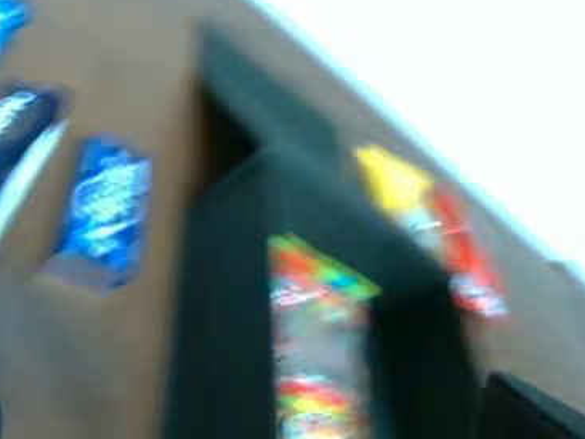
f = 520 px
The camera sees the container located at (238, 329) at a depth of 23.5 cm.
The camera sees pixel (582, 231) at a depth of 102.5 cm.
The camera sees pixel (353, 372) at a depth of 34.5 cm.
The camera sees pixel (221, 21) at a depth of 50.2 cm.
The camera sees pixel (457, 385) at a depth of 35.9 cm.
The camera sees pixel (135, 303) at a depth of 26.7 cm.
